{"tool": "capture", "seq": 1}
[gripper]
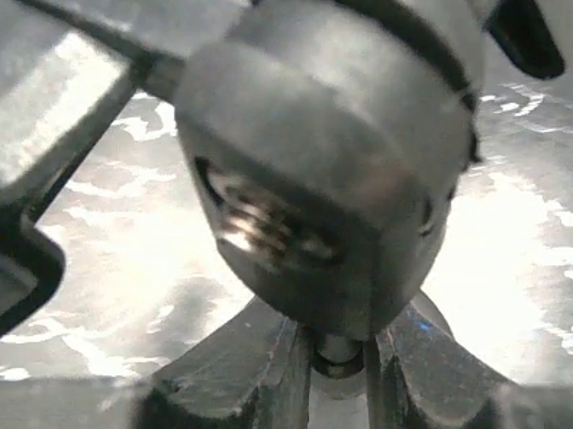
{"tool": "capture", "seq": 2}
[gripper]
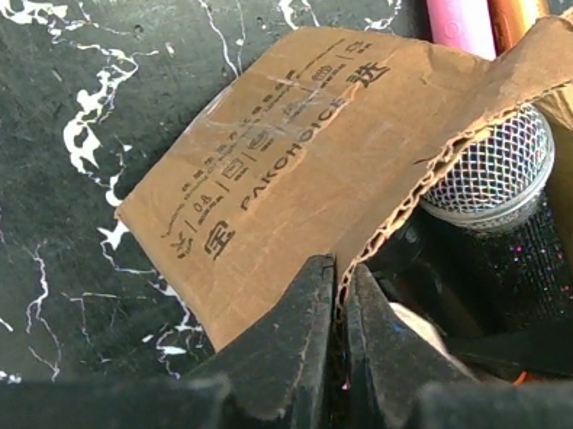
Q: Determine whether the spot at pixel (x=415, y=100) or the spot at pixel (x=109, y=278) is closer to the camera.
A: The spot at pixel (x=415, y=100).
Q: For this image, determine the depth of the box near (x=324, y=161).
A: ~17.1 centimetres.
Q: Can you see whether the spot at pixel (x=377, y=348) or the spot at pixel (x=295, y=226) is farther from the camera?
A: The spot at pixel (x=295, y=226).
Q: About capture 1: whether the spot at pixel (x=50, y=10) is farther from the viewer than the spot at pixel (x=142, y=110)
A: Nope.
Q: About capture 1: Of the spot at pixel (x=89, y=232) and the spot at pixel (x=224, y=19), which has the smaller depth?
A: The spot at pixel (x=224, y=19).
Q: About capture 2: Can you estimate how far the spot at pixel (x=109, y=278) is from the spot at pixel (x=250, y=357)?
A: ~28.2 centimetres.
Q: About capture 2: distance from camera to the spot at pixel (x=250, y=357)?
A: ~8.7 centimetres.
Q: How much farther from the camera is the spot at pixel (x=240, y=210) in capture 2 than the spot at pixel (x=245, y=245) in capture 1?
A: 11.2 centimetres.
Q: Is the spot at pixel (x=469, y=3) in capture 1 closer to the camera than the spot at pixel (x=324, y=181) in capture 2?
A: Yep.
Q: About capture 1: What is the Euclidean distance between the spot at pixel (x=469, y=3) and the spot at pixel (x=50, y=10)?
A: ~4.4 centimetres.
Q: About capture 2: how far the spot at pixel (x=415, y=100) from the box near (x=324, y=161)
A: ~3.0 centimetres.
